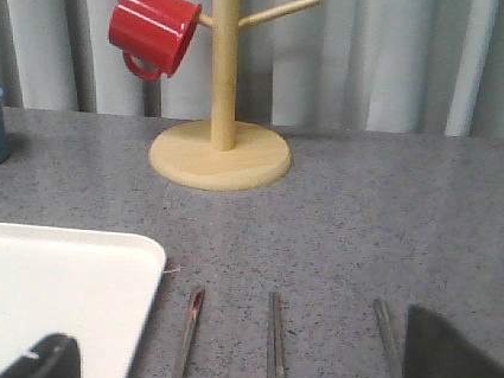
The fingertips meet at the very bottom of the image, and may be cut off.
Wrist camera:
1. Distance from the end of the fingers to the slim shiny metal handle located at (197, 295), please.
1. 843 mm
2. 308 mm
3. 510 mm
2
